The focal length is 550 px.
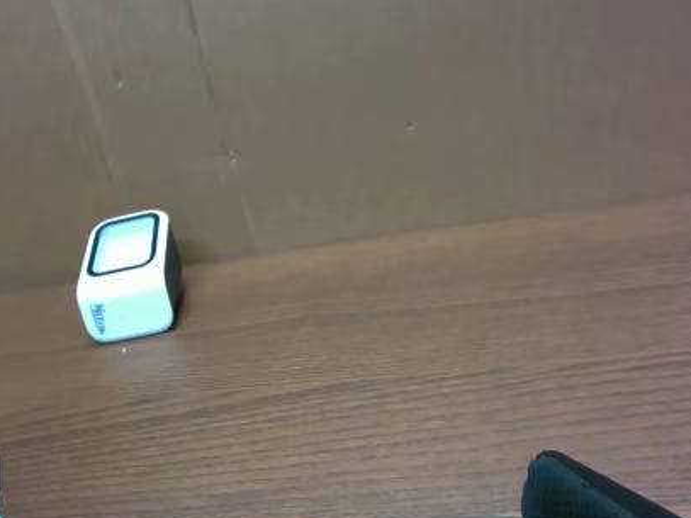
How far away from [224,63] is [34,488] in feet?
1.40

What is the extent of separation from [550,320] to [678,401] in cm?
10.6

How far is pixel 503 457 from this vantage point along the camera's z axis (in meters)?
0.33

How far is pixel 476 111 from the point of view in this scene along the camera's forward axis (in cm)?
57.0

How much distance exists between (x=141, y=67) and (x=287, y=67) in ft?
0.51

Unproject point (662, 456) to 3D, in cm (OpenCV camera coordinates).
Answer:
(16.5, 10.4, 31.3)

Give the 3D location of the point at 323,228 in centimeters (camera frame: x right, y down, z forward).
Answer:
(-2.7, -3.5, 63.3)

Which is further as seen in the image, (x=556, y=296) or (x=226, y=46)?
(x=226, y=46)

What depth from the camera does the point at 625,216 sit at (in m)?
0.57

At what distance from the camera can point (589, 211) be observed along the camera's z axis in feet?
1.97

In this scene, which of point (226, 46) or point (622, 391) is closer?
point (622, 391)

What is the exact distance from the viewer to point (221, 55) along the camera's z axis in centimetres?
55.5

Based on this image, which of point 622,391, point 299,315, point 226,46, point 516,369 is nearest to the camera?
point 622,391

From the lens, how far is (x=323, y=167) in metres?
0.60

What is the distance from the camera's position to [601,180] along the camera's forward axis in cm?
59.6

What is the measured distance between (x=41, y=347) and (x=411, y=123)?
0.45m

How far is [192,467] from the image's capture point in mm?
347

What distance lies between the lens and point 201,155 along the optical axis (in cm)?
60.2

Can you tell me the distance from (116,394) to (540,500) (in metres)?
0.41

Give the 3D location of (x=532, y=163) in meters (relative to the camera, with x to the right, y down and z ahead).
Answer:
(0.185, -0.096, 0.592)

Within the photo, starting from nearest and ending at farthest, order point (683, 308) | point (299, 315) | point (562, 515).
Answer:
point (562, 515) → point (683, 308) → point (299, 315)

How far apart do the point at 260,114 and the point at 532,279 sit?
0.31m

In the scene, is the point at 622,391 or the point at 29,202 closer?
the point at 622,391
